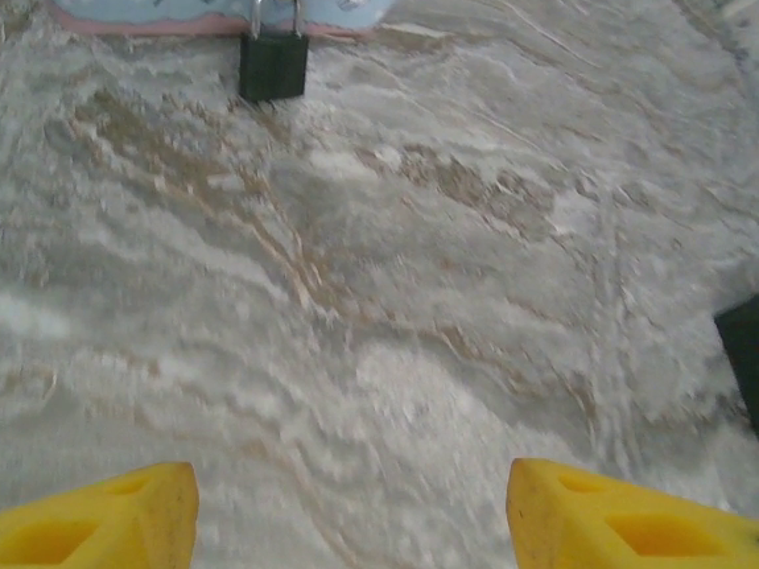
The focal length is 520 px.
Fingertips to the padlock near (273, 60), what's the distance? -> approximately 19.9 cm
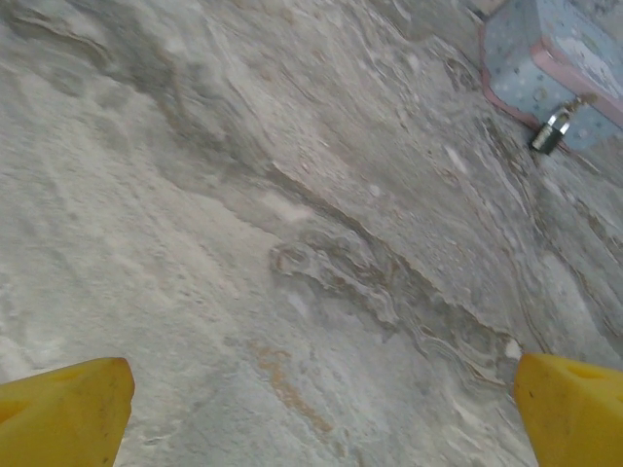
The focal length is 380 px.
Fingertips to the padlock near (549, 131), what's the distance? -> approximately 44.9 cm
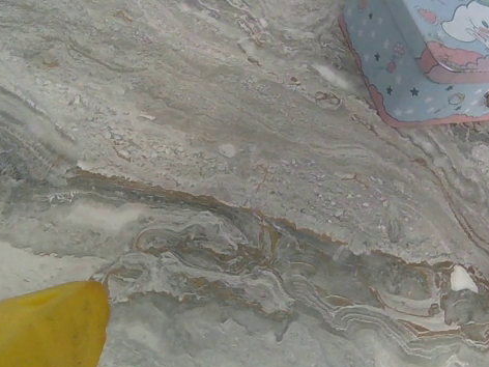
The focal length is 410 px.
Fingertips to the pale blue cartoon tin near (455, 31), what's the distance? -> approximately 25.3 cm
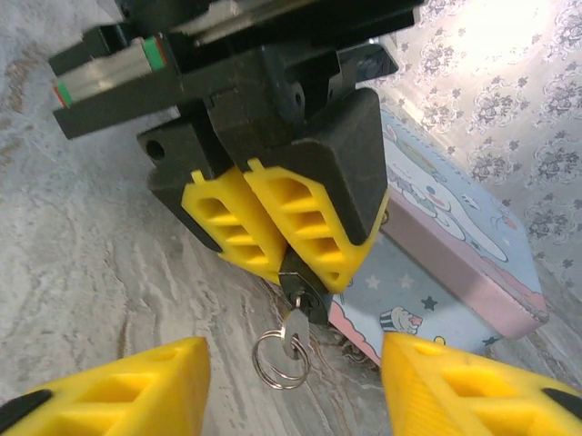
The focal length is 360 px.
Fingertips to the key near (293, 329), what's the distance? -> approximately 2.4 cm
